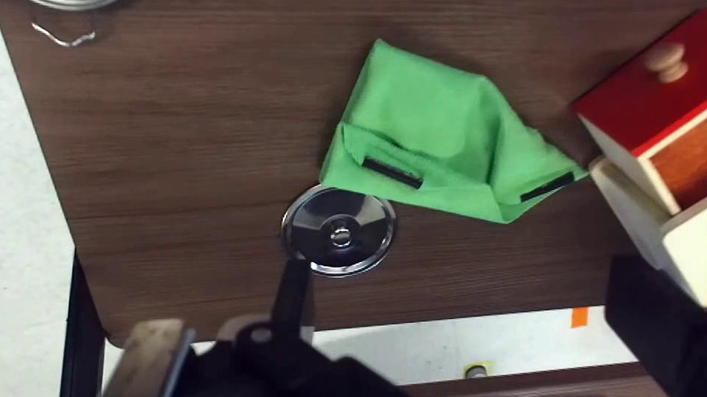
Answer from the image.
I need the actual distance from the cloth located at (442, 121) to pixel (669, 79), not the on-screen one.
15.3 centimetres.
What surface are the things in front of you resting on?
A dark brown wood-grain tabletop
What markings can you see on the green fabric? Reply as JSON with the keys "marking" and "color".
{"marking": "strips", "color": "black"}
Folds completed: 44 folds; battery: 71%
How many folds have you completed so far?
I have completed 44 folds.
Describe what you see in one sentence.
A crumpled green cloth lies beside a round metal lid on a brown tabletop, with a red-topped box with drawers on the right and part of a metal pot at the top left.
